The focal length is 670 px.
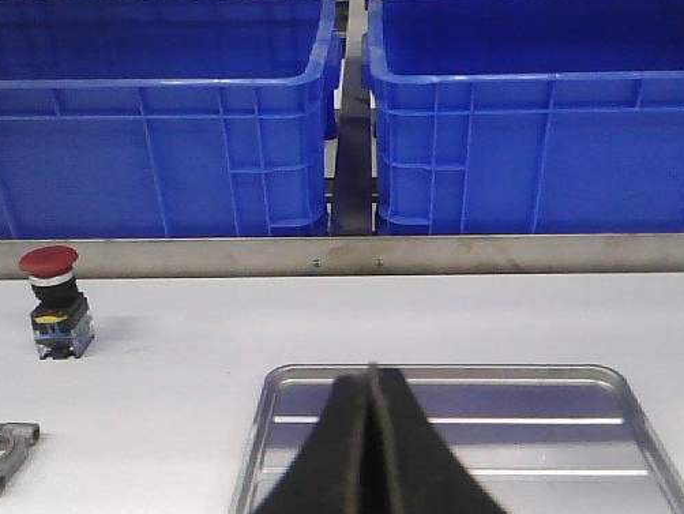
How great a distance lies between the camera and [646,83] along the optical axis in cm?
51.9

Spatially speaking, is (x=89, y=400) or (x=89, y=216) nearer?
(x=89, y=400)

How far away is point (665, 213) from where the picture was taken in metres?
0.585

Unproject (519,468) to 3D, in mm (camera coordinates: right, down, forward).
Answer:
(100, 118, 379)

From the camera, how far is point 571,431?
1.328 ft

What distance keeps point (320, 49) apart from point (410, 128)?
11.8 cm

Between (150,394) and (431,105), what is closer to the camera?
(150,394)

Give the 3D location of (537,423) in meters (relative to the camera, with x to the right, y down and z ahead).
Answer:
(0.120, 0.101, 0.412)

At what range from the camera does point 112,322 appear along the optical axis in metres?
0.546

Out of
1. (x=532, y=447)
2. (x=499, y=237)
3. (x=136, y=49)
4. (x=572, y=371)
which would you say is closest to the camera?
(x=532, y=447)

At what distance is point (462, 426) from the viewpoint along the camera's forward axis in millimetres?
413

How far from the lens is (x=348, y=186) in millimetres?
691

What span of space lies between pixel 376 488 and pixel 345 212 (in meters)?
0.548

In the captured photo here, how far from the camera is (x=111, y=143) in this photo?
56.9 cm

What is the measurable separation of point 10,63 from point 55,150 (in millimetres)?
336

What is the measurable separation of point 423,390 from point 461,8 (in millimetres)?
521

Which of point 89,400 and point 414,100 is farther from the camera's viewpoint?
point 414,100

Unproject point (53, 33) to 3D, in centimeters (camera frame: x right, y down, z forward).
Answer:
(-34.8, -27.0, 81.9)

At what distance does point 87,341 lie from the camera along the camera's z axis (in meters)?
0.515

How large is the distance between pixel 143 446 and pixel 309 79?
0.982ft

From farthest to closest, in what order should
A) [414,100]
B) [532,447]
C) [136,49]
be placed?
[136,49]
[414,100]
[532,447]

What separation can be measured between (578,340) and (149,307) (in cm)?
34.4

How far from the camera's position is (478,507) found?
7.4cm
